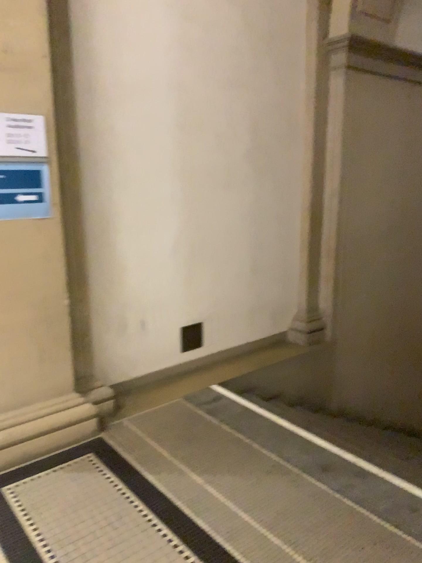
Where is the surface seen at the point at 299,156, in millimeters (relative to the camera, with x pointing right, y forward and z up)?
(757, 4098, 1075)

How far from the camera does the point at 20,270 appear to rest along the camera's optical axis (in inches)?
97.4

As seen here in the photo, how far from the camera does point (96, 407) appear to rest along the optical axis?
2984 millimetres

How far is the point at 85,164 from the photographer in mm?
2910

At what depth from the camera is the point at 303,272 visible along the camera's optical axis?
4336 millimetres

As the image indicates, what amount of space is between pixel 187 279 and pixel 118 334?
665 millimetres

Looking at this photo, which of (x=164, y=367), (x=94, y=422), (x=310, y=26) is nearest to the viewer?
(x=94, y=422)

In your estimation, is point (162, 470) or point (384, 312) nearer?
point (162, 470)

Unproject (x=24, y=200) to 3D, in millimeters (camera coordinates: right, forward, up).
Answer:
(-968, 2430, 411)

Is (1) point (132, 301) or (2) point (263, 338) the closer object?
(1) point (132, 301)

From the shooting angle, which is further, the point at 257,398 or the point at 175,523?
the point at 257,398

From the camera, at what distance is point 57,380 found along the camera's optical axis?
2.72m

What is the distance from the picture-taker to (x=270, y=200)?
3.99 meters

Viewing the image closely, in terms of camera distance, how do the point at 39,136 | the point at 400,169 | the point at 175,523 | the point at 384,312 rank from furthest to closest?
the point at 384,312 → the point at 400,169 → the point at 39,136 → the point at 175,523

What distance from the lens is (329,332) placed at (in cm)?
438

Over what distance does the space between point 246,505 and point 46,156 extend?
6.63ft

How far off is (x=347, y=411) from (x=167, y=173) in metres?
3.04

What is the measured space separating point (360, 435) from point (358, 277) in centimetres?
151

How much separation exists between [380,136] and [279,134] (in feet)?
3.49

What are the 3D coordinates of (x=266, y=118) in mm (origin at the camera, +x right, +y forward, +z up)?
(436, 3799, 1298)

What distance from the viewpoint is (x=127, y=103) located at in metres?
3.02

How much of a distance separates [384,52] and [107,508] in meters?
4.15

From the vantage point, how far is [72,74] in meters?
2.76
